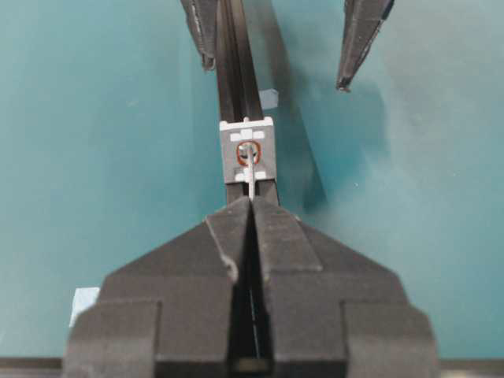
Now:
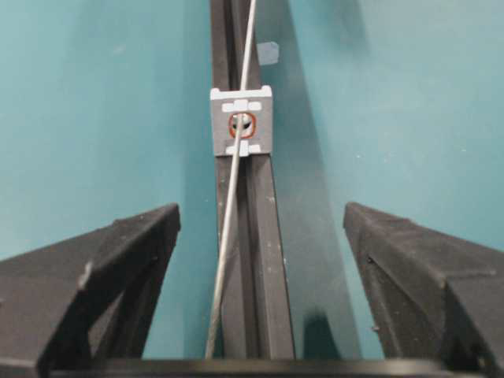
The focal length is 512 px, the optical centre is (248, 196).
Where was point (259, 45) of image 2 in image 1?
[261, 92]
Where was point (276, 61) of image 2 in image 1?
[276, 105]
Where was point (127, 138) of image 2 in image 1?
[144, 178]
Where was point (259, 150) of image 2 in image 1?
[265, 175]
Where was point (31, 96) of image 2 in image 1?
[56, 145]
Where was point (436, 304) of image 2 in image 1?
on the gripper
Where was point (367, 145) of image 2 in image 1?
[363, 174]
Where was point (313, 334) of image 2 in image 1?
hidden
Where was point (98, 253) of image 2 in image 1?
on the gripper
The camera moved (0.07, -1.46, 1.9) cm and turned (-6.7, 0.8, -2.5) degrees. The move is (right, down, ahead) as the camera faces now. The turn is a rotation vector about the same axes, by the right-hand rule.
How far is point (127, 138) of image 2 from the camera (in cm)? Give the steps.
Same point in image 1: (144, 178)
Lens distortion: small
Without the rotation = (144, 178) rotated by (6.7, -0.8, 2.5) degrees = (137, 113)
Shift in y = 113 − 138 = -25 px
Pixels from centre = 113 − 196 = -83 px
Depth = (focal length × move down − pixels from centre × move ahead) / shift = (512 × (-1.46) − (-83) × 1.9) / (-25) = (-747.52 − (-157.7)) / (-25) = -589.82 / (-25) = 23.6 cm
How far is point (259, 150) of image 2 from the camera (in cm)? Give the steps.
Same point in image 1: (265, 175)
Lens distortion: small
Without the rotation = (265, 175) rotated by (6.7, -0.8, 2.5) degrees = (260, 115)
Shift in y = 115 − 150 = -35 px
Pixels from centre = 115 − 196 = -81 px
Depth = (focal length × move down − pixels from centre × move ahead) / shift = (512 × (-1.46) − (-81) × 1.9) / (-35) = (-747.52 − (-153.9)) / (-35) = -593.62 / (-35) = 17.0 cm
